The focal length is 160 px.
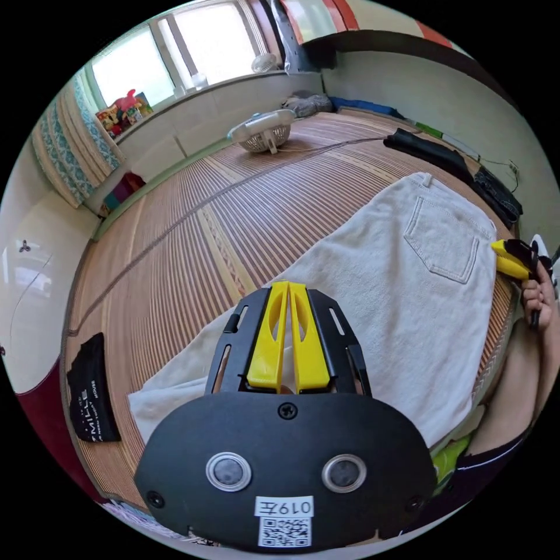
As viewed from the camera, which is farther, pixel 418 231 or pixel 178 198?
pixel 178 198

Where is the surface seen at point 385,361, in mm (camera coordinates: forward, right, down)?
(216, 166, 128)

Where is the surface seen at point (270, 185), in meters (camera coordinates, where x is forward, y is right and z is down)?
(0.526, -0.047, -0.351)

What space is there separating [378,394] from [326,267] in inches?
9.43

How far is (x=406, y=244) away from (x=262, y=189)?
47.7 centimetres

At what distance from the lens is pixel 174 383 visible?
9.02 inches

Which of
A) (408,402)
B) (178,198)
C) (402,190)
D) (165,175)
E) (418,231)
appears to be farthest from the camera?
(165,175)

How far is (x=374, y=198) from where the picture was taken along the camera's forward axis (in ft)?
1.195

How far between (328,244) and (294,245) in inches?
3.45

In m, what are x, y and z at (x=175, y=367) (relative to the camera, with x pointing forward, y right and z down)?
(0.248, -0.206, 0.161)

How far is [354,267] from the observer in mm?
286

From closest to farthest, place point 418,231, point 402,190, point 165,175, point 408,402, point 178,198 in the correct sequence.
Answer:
point 408,402
point 418,231
point 402,190
point 178,198
point 165,175

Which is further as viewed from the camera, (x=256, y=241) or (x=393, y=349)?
(x=256, y=241)

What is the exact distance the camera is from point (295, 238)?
382mm

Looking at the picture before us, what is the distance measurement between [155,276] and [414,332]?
27.14 inches

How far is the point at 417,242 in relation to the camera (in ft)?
0.959

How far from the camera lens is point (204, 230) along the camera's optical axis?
18.66 inches

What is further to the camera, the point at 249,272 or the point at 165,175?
the point at 165,175

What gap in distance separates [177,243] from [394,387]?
2.249 feet

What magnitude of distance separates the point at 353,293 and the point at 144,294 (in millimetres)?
588

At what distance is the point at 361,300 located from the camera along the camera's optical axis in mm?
263

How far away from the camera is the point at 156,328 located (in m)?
0.343

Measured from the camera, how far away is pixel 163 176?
112.9 cm
